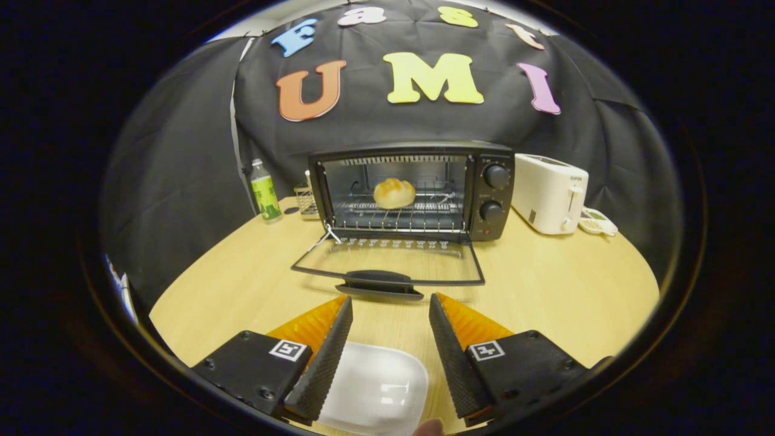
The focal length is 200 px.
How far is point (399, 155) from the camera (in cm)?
27.2
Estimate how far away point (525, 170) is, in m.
0.353
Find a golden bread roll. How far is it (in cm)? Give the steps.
Location: (394, 193)
Edges: (373, 193), (415, 193)
Size in the image = 415 − 373 = 42 px
Actual size ≈ 7.2 cm
Distance = focal length × actual size ÷ size in the image = 200 × 7.2 ÷ 42 = 34.3 cm
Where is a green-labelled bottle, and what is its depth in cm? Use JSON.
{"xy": [265, 192], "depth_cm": 45.3}
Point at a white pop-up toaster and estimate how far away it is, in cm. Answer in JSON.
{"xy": [550, 192], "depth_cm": 27.8}
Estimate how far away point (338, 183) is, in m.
0.383
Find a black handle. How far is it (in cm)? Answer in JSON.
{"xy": [380, 284], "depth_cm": 22.5}
